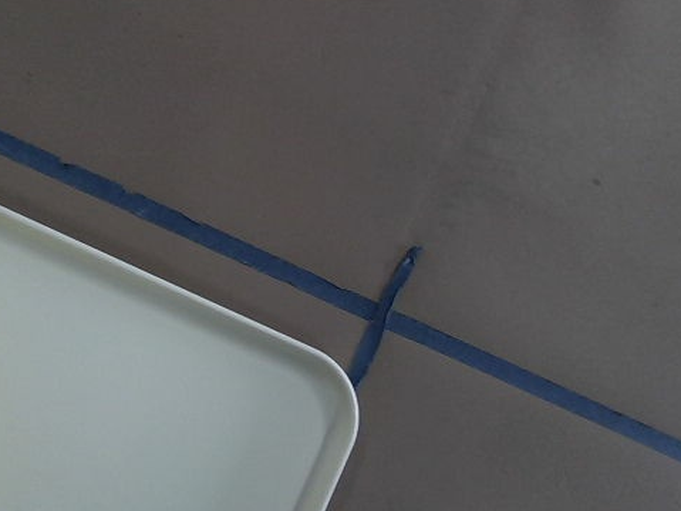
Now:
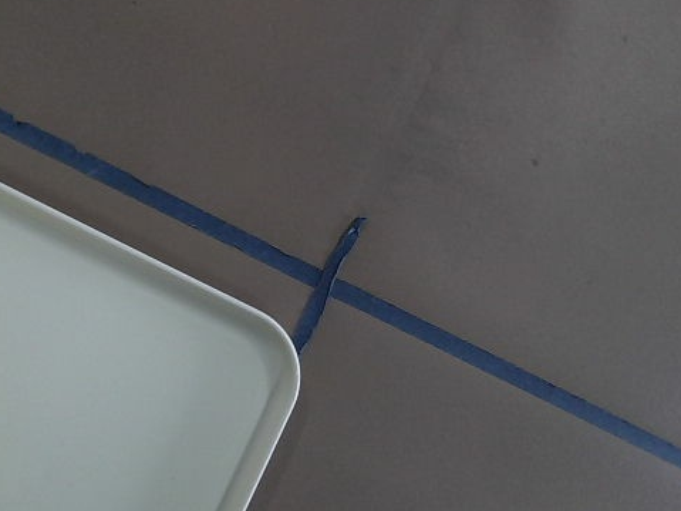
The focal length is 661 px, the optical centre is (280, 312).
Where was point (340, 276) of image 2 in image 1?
[396, 309]
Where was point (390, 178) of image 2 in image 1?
[445, 205]
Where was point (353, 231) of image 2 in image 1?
[408, 261]
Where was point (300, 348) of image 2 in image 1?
[356, 383]
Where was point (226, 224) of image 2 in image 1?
[278, 259]
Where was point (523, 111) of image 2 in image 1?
[583, 129]
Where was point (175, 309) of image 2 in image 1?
[228, 349]
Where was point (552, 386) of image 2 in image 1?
[618, 415]
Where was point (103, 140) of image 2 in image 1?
[150, 177]
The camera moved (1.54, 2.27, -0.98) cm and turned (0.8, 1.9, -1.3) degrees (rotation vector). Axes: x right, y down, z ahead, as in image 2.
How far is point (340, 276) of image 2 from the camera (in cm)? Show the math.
Same point in image 1: (396, 309)
Lens distortion: small
Corrected for the turn = (396, 309) rotated by (-0.8, -1.9, 1.3) degrees = (373, 321)
Shift in y = 321 - 276 = 45 px
Pixels from centre = 321 - 312 = 9 px
Depth = (focal length * move down - pixels from centre * move ahead) / shift = (661 * 2.27 - 9 * (-0.98)) / 45 = (1500.47 - (-8.82)) / 45 = 1509.29 / 45 = 33.5 cm
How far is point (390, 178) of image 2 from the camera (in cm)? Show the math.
Same point in image 1: (445, 205)
Lens distortion: small
Corrected for the turn = (445, 205) rotated by (-0.8, -1.9, 1.3) degrees = (424, 219)
Shift in y = 219 - 178 = 41 px
Pixels from centre = 219 - 312 = -93 px
Depth = (focal length * move down - pixels from centre * move ahead) / shift = (661 * 2.27 - (-93) * (-0.98)) / 41 = (1500.47 - 91.14) / 41 = 1409.33 / 41 = 34.4 cm
